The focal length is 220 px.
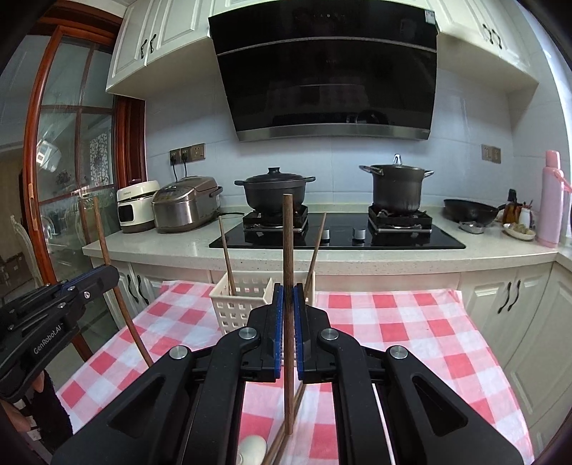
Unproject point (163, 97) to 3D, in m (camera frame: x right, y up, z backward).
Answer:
(-0.792, 0.888, -1.040)

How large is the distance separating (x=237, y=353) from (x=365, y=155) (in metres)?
1.08

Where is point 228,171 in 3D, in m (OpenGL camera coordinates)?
(-0.318, 0.351, -1.124)

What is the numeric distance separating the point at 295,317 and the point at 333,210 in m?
0.99

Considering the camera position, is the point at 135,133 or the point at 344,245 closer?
the point at 344,245

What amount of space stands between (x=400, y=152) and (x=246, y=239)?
84.5cm

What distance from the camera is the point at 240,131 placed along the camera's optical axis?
940mm

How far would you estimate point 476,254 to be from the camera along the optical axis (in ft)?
1.50

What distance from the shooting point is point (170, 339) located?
0.39 m

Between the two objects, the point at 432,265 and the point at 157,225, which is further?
the point at 157,225

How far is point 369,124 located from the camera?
82.9 centimetres

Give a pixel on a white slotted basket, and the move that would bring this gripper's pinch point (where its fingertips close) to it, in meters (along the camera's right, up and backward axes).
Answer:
(236, 304), offset (-0.073, -0.059, -0.166)

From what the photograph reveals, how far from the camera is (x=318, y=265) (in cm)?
52.7

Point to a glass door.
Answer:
[68, 172]

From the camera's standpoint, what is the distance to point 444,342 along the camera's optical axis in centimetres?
31.7

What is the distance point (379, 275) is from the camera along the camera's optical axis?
517 millimetres

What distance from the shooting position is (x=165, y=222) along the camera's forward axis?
82.9cm

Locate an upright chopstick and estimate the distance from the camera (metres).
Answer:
[288,243], 0.122 metres

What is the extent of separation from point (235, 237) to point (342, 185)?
60.5 centimetres

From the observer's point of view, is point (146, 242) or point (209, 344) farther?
point (146, 242)
